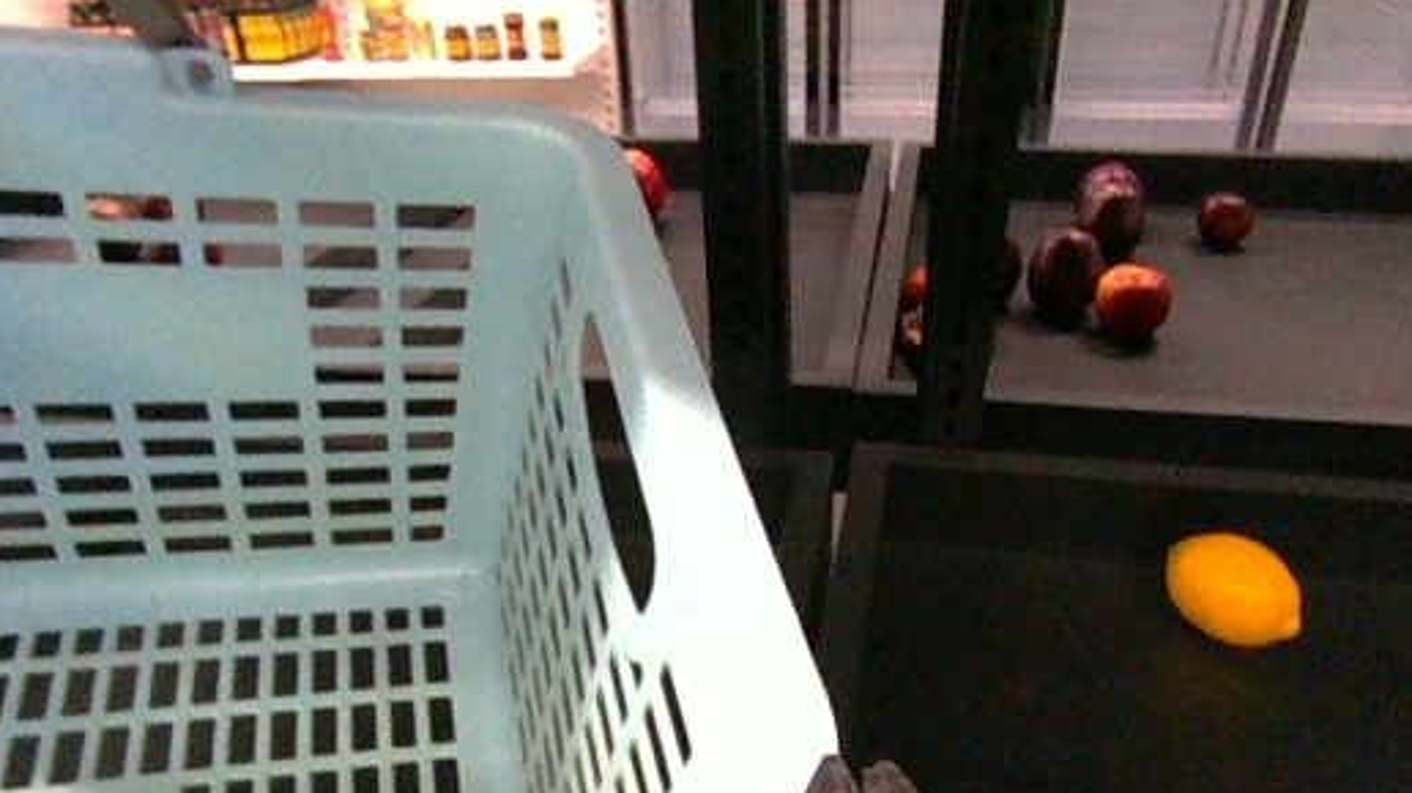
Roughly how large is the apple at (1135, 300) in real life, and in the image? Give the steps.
True size ≈ 7.2 cm
Edges: (1095, 300), (1169, 300)
Size in the image = 1169 − 1095 = 74 px
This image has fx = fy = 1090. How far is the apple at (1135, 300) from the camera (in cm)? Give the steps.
Depth = focal length × true size ÷ size in the image = 1090 × 7.2 ÷ 74 = 106.1 cm
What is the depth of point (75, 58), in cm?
31.6
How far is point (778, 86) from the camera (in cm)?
72.3
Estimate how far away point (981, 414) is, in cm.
81.1
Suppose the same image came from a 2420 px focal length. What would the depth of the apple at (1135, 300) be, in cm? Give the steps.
Depth = focal length × true size ÷ size in the image = 2420 × 7.2 ÷ 74 = 235.5 cm
